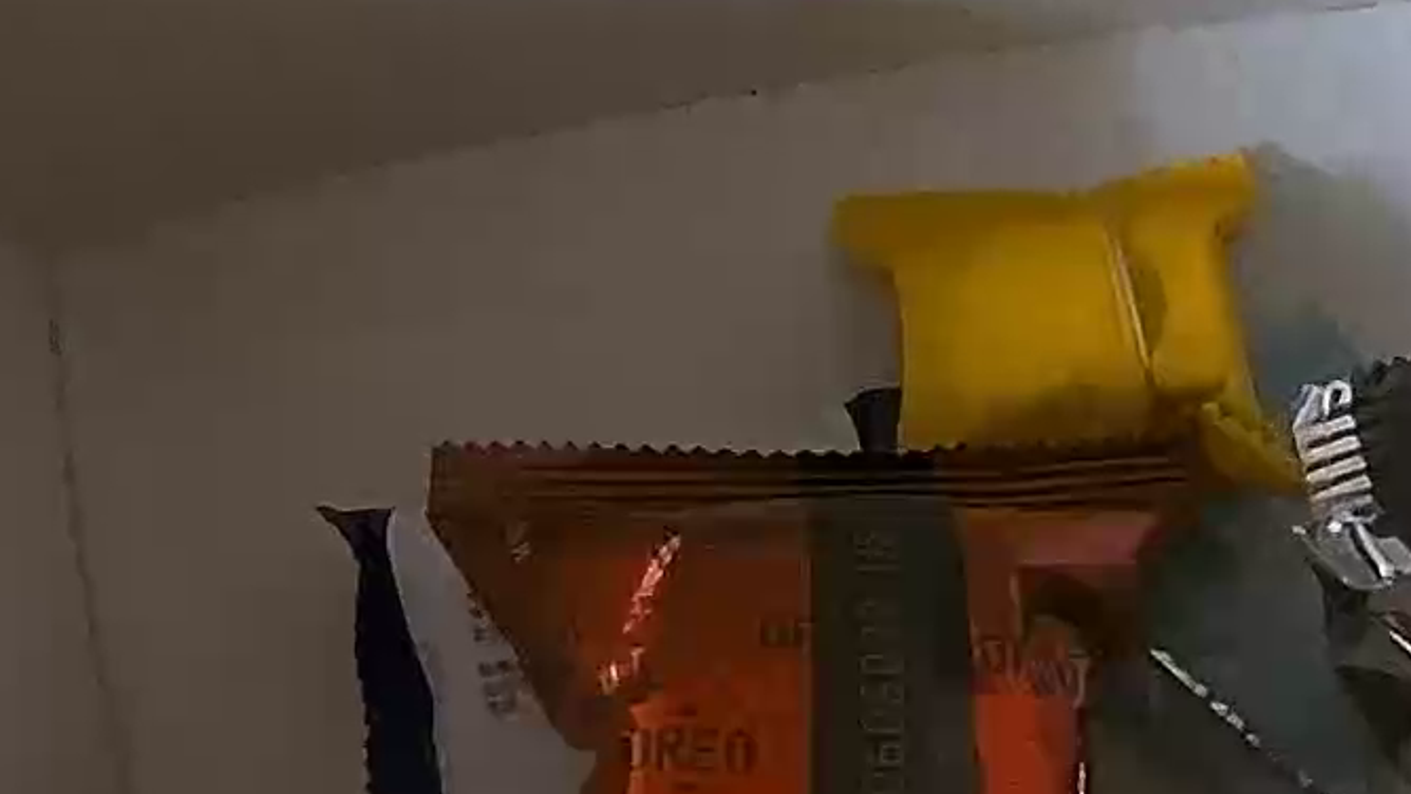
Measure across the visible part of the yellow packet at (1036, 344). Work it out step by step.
Physical span ≈ 4.3 cm
Edge pixels: (898, 359), (1242, 322)
Span in the image = √((1242 − 898)² + (359 − 322)²) = 346 px
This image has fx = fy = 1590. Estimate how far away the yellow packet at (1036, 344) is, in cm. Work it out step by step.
Distance = focal length × physical span ÷ span in the image = 1590 × 4.3 ÷ 346 = 19.8 cm
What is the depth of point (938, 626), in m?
0.135
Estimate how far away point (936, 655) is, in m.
0.134
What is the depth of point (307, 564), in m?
0.211
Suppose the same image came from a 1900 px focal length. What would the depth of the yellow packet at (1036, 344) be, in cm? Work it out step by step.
Distance = focal length × physical span ÷ span in the image = 1900 × 4.3 ÷ 346 = 23.6 cm
